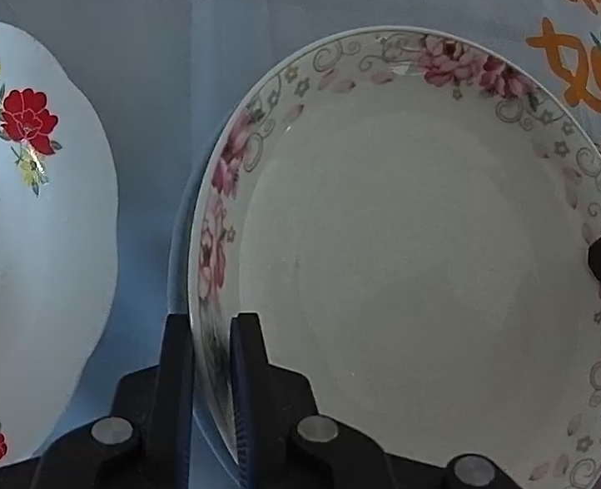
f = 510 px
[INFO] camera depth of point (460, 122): 18.5 centimetres
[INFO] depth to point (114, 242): 13.6 centimetres
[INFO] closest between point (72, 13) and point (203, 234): point (203, 234)
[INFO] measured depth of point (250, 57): 19.6 centimetres
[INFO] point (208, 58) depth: 19.1 centimetres
